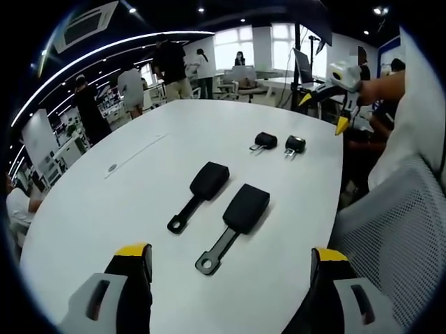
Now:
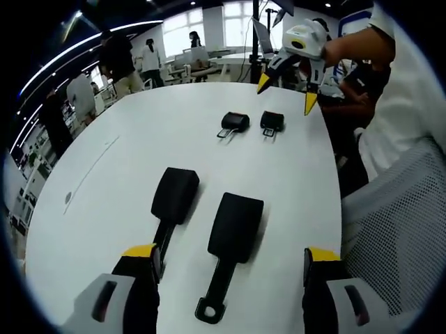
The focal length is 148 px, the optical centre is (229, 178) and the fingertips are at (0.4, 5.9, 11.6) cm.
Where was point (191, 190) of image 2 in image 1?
[222, 179]
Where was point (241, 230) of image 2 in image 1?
[249, 208]
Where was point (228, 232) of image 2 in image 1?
[239, 207]
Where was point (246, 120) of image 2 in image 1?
[274, 140]
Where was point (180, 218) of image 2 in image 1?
[210, 195]
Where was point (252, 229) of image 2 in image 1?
[257, 209]
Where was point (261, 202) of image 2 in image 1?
[268, 194]
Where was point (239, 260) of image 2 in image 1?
[242, 231]
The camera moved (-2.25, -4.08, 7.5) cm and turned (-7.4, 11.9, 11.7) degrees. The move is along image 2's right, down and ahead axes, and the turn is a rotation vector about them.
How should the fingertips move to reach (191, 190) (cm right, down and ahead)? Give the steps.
Match in image 1: (222, 179)
Lens distortion: small
Without the rotation = (222, 179) rotated by (7.4, -11.9, -11.7) degrees = (189, 164)
Parallax in y = 164 - 190 = -26 px
Pixels from centre = 164 - 178 = -14 px
Depth = (focal length · move down - pixels from centre · move ahead) / parallax = (148 · (-4.08) - (-14) · 7.5) / (-26) = (-603.84 - (-105)) / (-26) = -498.84 / (-26) = 19.2 cm
Right of the camera ≈ -5.1 cm
Down from the camera ≈ 1.6 cm
From the fingertips = (right, down, depth) - fingertips = (-5.1, 1.6, 19.2) - (0.4, 5.9, 11.6) = (-5.5, -4.3, 7.6) cm
Between the fingers? no
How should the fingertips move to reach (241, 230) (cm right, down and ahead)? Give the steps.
Match in image 1: (249, 208)
Lens distortion: small
Without the rotation = (249, 208) rotated by (7.4, -11.9, -11.7) degrees = (222, 187)
Parallax in y = 187 - 230 = -43 px
Pixels from centre = 187 - 178 = 9 px
Depth = (focal length · move down - pixels from centre · move ahead) / parallax = (148 · (-4.08) - 9 · 7.5) / (-43) = (-603.84 - 67.5) / (-43) = -671.34 / (-43) = 15.6 cm
Right of the camera ≈ 1.3 cm
Down from the camera ≈ 5.8 cm
From the fingertips = (right, down, depth) - fingertips = (1.3, 5.8, 15.6) - (0.4, 5.9, 11.6) = (0.9, -0.1, 4.0) cm
Between the fingers? no
